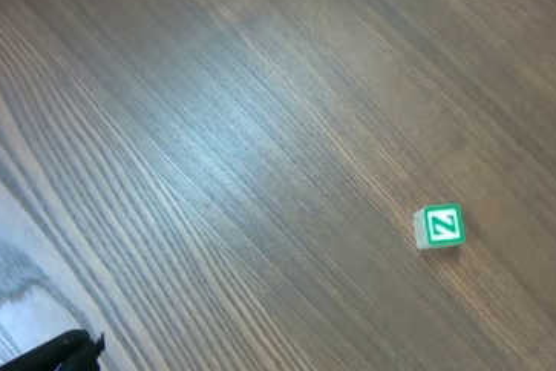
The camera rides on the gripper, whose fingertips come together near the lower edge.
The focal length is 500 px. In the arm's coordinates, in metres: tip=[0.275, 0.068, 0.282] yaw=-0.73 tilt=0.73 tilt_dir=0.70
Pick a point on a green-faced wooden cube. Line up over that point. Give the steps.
Green-faced wooden cube: pixel (440, 227)
Spot straight below the gripper: (293, 328)
Gap right in the image ≈ 0.109 m
Gap up in the image ≈ 0.076 m
Image right, in the arm's axes = (cos(yaw), sin(yaw)) = (cos(-0.73), sin(-0.73)) = (0.745, -0.667)
Image up, in the arm's axes = (-sin(yaw), cos(yaw)) = (0.667, 0.745)
Move = gap right * image right + gap up * image up = 0.109 * (0.745, -0.667) + 0.076 * (0.667, 0.745) = (0.132, -0.016) m
Goal = tip + move = (0.275, 0.068) + (0.132, -0.016) = (0.407, 0.052) m
Length of the move = sqrt(0.132^2 + (-0.016)^2) = 0.133 m
Lined up to begin with (within 0.02 m)? 0.133 >= 0.02, so no
